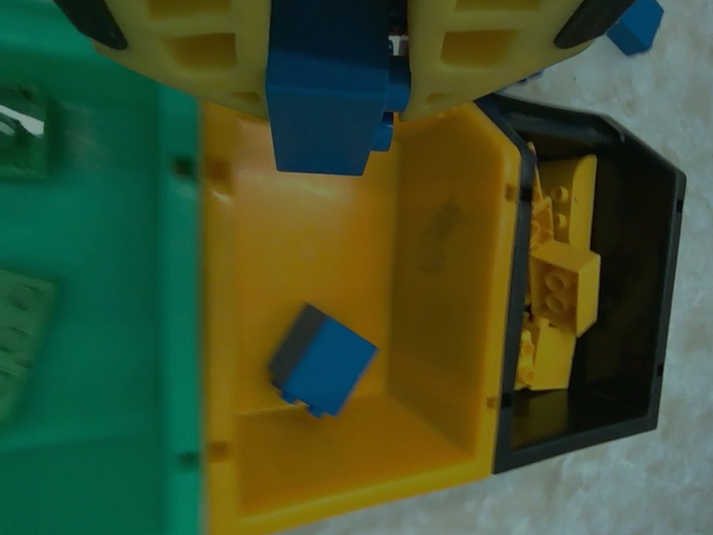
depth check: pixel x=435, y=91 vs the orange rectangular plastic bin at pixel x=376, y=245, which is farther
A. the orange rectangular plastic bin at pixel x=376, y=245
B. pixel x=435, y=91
A
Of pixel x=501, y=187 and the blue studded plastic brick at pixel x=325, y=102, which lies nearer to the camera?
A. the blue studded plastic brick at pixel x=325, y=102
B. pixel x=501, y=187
A
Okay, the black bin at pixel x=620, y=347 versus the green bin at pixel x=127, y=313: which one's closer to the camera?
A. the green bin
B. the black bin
A
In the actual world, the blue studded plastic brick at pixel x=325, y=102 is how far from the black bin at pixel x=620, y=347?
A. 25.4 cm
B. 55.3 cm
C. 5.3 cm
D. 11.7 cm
A
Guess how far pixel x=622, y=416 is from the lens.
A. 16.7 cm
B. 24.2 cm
B
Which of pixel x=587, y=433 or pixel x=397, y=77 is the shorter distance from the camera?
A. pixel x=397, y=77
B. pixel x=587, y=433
A
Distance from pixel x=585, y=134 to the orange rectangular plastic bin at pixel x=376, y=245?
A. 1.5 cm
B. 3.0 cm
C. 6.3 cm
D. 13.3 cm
D
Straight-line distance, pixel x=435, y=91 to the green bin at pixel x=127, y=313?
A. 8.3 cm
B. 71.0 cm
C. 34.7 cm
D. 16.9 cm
D
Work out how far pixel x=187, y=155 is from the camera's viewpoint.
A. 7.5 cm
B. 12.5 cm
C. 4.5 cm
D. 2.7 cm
B
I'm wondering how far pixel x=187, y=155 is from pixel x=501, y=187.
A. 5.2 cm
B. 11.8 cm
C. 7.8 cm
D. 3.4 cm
B
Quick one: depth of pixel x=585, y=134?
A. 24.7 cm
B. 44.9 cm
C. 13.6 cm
A
